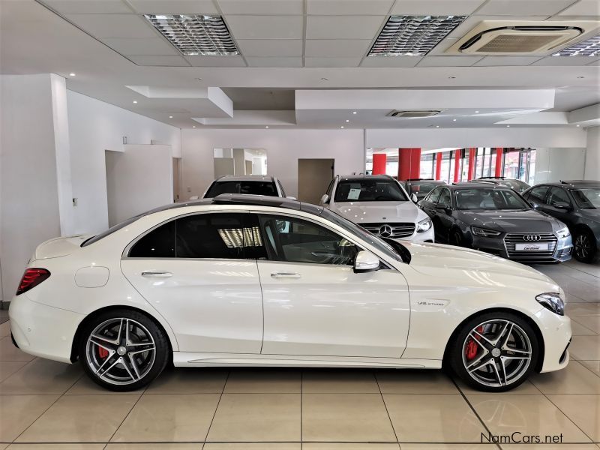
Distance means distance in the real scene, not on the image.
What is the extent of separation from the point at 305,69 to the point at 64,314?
461 centimetres

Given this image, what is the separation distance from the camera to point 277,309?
2.87 metres

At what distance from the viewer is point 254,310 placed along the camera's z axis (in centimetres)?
287

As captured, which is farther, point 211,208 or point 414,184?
point 414,184

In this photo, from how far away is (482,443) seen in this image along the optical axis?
248 centimetres

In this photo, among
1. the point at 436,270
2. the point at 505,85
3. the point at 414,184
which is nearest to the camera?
the point at 436,270

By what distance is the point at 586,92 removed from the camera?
982 centimetres

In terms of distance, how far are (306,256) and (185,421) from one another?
144 centimetres

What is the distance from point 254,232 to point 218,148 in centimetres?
1268

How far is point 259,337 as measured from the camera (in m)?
2.91

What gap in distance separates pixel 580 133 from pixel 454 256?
16.5 meters

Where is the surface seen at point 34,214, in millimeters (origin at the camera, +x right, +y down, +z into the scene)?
(-3660, -140, 5398)

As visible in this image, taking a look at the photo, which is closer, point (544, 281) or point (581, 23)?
point (544, 281)

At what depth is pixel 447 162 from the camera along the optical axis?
664 inches

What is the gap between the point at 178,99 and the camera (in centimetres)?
830

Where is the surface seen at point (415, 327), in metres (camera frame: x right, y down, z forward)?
(0.85, 0.76, 2.90)

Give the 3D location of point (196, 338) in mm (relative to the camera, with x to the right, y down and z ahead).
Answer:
(-770, 848, 2920)

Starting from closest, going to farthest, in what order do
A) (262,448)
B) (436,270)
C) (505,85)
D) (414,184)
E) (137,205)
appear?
(262,448), (436,270), (505,85), (137,205), (414,184)

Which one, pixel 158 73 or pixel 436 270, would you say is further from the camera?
pixel 158 73

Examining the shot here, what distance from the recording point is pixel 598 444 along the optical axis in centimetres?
248

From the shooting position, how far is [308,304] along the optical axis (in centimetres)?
286

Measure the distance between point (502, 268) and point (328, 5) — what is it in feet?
9.00

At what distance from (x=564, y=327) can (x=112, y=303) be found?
3.38 metres
